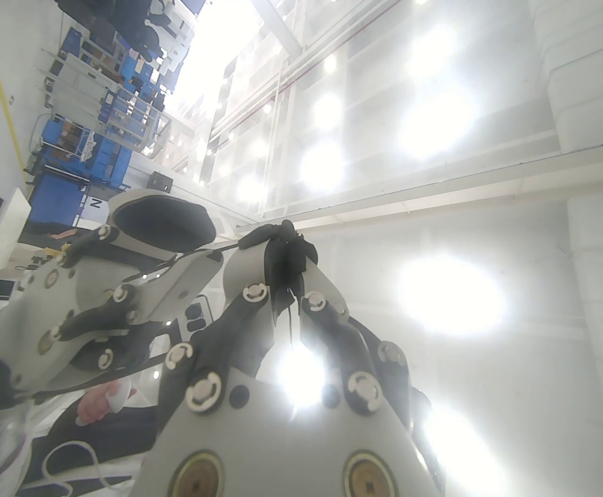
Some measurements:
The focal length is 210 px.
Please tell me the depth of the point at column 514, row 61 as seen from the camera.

around 4143 mm

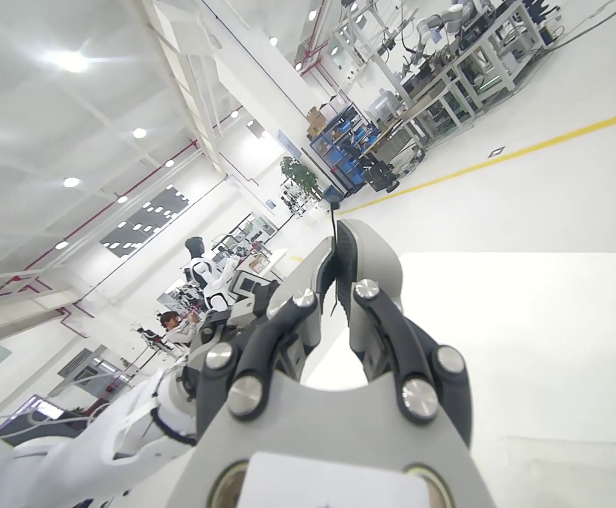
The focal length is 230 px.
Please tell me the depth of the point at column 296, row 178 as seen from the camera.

around 6428 mm

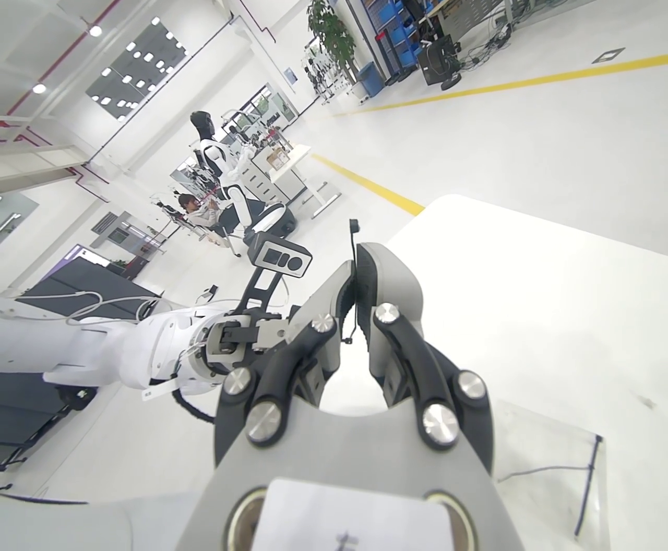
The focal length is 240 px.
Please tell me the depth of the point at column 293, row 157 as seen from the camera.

around 2679 mm

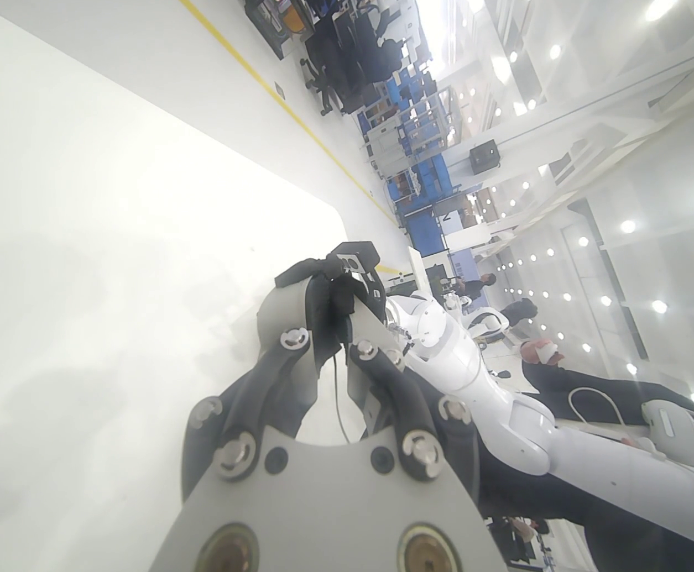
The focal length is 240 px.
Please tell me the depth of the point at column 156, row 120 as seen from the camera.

around 304 mm

